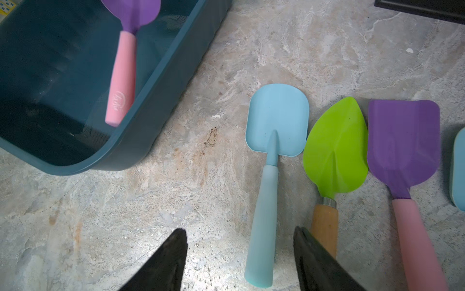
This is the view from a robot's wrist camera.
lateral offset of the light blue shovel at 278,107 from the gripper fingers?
53 mm to the right
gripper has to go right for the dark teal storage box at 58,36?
no
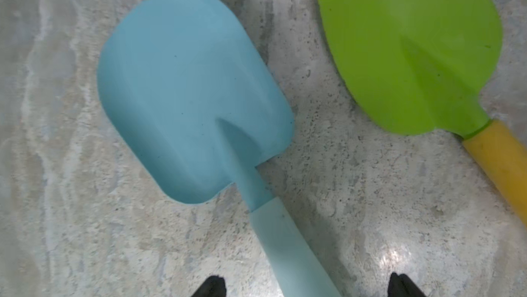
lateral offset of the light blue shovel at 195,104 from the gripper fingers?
50 mm to the left
